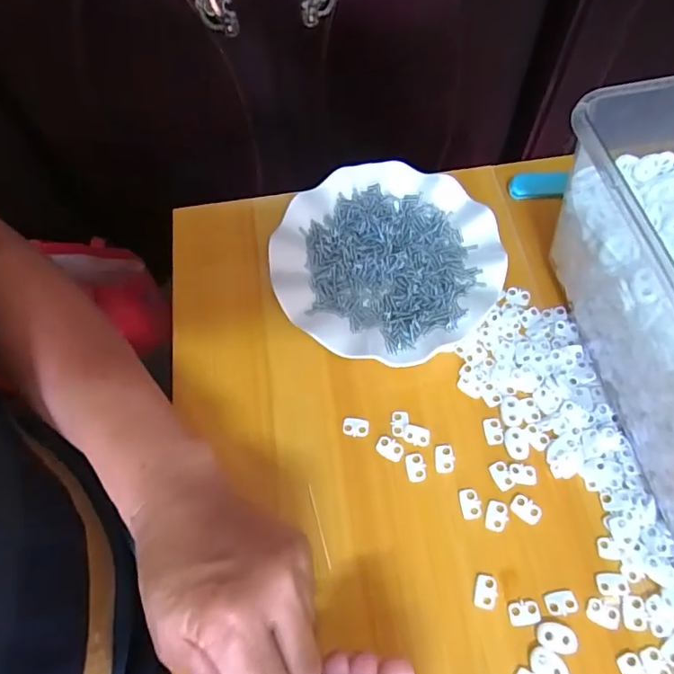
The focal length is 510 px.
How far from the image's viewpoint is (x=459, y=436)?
14.43 inches

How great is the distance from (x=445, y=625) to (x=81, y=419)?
251 millimetres

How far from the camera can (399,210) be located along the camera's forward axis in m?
0.45

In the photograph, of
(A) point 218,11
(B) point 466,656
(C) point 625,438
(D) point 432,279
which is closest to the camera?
(B) point 466,656

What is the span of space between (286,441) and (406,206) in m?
0.23

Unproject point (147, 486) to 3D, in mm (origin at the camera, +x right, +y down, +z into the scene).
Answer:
(-101, 80, 271)

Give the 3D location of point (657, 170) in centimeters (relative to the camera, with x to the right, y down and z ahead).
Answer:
(22.0, -11.5, 35.4)

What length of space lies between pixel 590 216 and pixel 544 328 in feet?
0.32

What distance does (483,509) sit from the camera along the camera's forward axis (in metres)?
0.34

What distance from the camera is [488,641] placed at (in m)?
0.31

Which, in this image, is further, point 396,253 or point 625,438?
point 396,253

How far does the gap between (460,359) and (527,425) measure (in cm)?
6.7

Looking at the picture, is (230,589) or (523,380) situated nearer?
(230,589)

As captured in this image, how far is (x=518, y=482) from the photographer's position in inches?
13.78

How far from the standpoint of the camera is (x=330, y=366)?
38.7 centimetres

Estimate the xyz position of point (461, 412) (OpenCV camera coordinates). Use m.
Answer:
(0.091, 0.056, 0.376)

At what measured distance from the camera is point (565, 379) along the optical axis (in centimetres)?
37.6

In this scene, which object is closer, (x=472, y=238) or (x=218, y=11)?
(x=472, y=238)

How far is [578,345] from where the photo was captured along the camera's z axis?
1.272ft

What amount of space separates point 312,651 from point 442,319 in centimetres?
23.8

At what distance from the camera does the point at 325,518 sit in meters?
0.35

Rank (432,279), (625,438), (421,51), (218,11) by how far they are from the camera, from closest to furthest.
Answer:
1. (625,438)
2. (432,279)
3. (218,11)
4. (421,51)

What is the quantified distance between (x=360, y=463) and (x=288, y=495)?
0.06m
